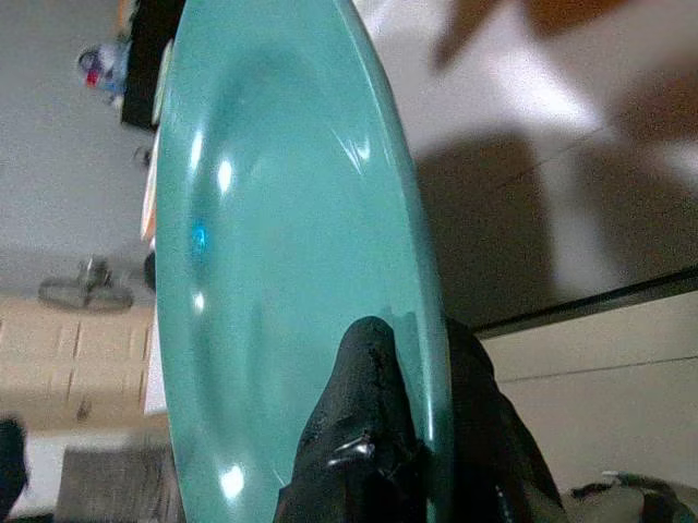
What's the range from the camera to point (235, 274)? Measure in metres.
0.190 metres, roughly.

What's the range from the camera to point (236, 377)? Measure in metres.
0.196 metres, roughly.

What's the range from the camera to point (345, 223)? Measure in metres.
0.116 metres, roughly.

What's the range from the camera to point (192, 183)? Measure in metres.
0.205 metres, roughly.

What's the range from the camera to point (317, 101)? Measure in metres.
0.115 metres, roughly.

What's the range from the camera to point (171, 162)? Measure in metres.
0.209 metres, roughly.

